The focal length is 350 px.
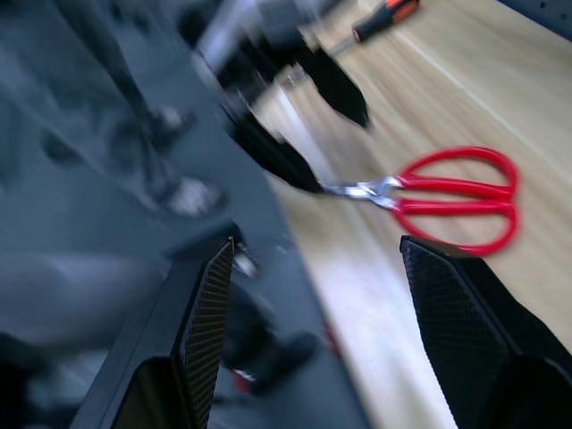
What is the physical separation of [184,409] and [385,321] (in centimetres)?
18.7

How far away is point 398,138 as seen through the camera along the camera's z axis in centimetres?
30.6

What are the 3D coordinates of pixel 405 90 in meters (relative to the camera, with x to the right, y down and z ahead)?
(0.118, -0.116, 0.338)

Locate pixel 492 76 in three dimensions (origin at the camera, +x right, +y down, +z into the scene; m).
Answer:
(0.193, -0.125, 0.322)

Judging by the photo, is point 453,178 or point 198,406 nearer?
point 198,406

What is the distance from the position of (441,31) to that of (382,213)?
9.46 inches

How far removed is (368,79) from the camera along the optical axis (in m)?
0.36

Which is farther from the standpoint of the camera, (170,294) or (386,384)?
(386,384)

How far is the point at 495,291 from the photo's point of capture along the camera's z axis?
0.224 ft

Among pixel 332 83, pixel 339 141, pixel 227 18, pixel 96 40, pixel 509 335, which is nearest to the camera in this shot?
pixel 509 335

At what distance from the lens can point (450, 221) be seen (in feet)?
0.83

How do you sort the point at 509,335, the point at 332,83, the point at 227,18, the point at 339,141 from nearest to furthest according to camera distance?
the point at 509,335
the point at 227,18
the point at 332,83
the point at 339,141

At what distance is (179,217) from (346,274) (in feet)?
2.85

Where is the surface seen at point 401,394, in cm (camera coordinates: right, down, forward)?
(6.9, 10.6, 20.2)

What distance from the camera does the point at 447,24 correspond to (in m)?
0.38

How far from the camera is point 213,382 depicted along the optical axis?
0.256ft

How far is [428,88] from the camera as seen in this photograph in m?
0.33

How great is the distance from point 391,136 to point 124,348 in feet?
0.96

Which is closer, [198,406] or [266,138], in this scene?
[198,406]

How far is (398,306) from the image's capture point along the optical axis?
0.758ft

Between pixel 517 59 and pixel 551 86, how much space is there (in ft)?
0.15

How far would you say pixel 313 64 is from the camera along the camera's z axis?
0.24 meters

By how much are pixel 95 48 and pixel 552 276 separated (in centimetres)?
98.8
